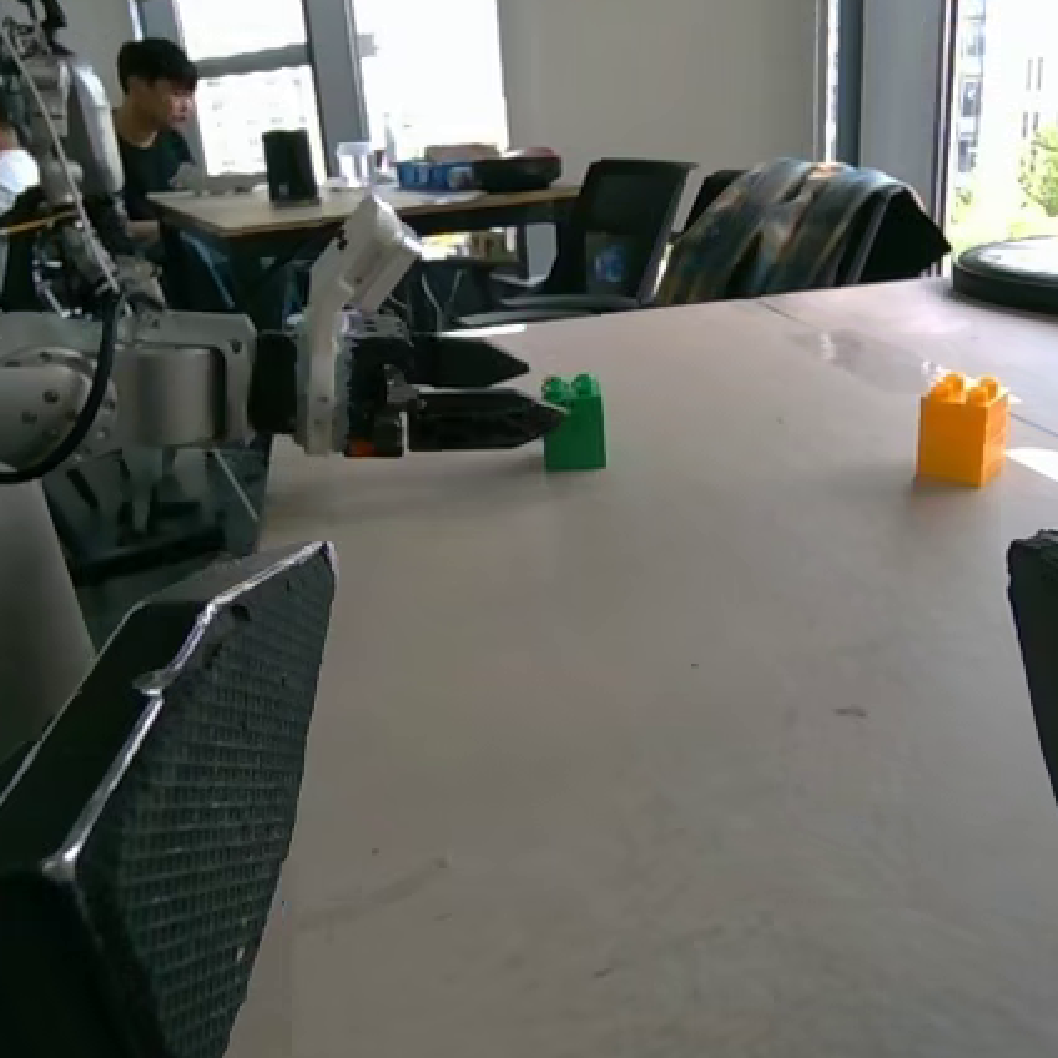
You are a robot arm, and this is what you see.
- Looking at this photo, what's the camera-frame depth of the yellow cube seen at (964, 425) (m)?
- 0.417 metres
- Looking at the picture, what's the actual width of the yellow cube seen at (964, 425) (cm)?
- 3.6 centimetres
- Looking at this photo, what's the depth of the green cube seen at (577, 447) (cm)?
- 47.3 centimetres
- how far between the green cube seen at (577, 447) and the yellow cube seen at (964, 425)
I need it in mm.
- 174 millimetres
